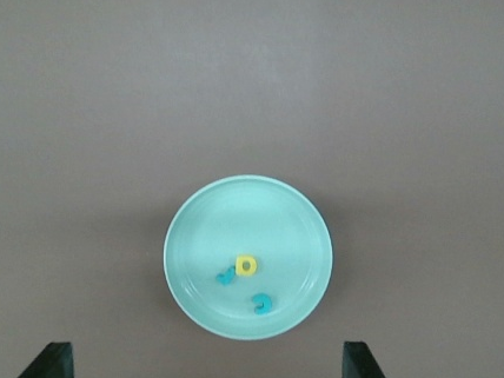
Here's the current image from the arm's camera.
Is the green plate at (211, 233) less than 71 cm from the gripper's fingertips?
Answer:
yes
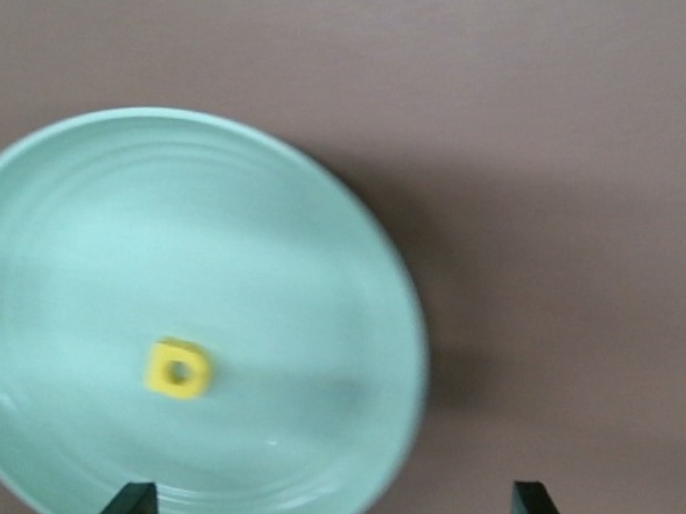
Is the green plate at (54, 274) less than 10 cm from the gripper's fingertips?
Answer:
no
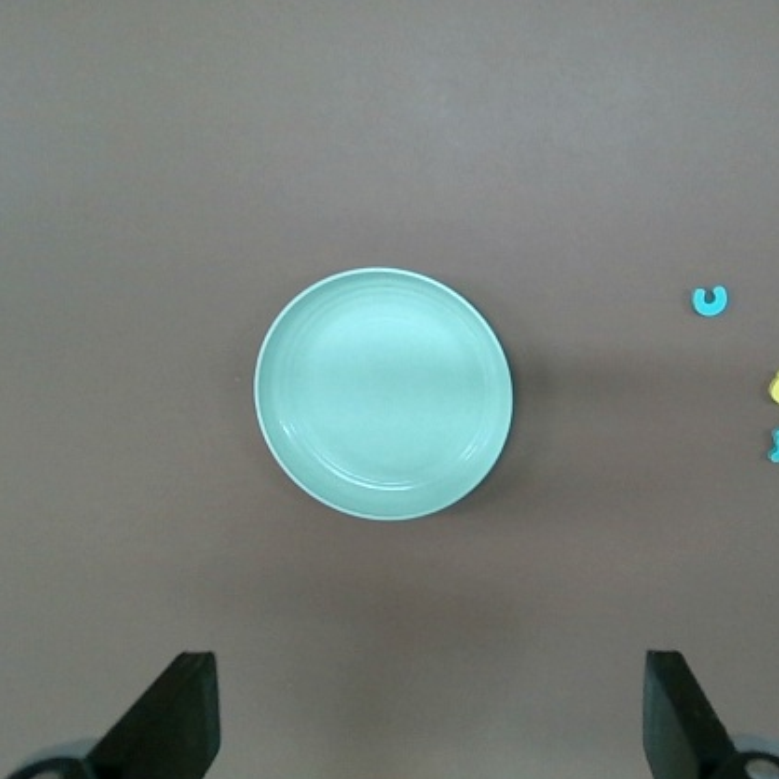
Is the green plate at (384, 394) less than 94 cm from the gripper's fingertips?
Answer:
yes
